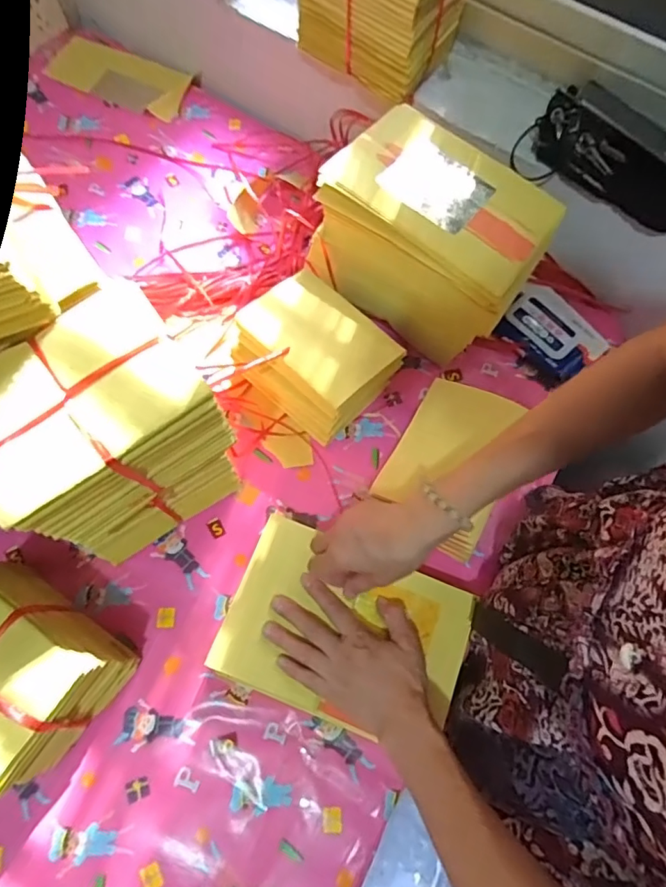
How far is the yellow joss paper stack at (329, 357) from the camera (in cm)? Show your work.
Opposite edges: (254, 300), (367, 406)
True size ≈ 18.7 cm
Apparent size = √((367 − 254)² + (406 − 300)²) = 155 px
Focal length ≈ 510 px
Distance = focal length × true size / apparent size = 510 × 18.7 / 155 = 61.5 cm
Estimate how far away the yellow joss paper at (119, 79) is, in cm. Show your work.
Opposite edges: (52, 55), (181, 104)
True size ≈ 22.6 cm
Apparent size = √((181 − 52)² + (104 − 55)²) = 138 px
Distance = focal length × true size / apparent size = 510 × 22.6 / 138 = 83.5 cm
